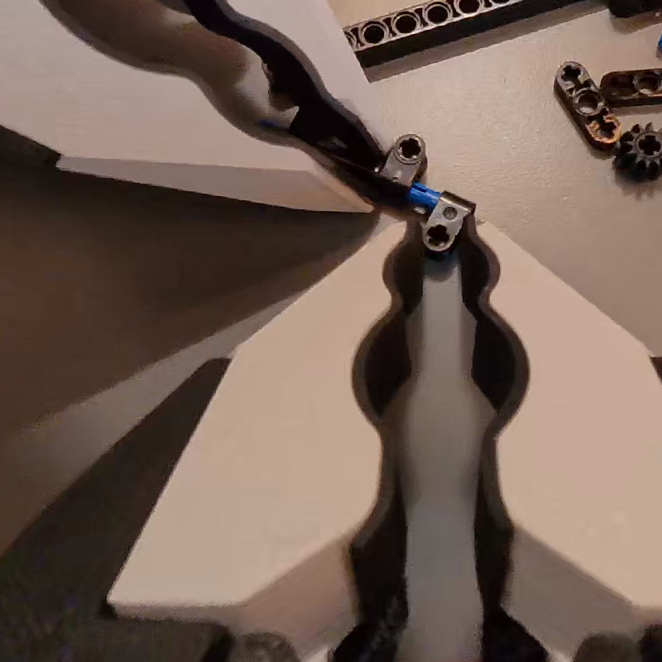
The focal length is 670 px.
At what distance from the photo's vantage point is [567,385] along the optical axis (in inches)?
3.38

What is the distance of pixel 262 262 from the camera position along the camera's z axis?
0.522ft

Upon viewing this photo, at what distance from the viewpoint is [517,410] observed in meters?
0.09

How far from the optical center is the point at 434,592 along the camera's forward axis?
140 millimetres

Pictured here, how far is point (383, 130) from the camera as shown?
0.15 meters
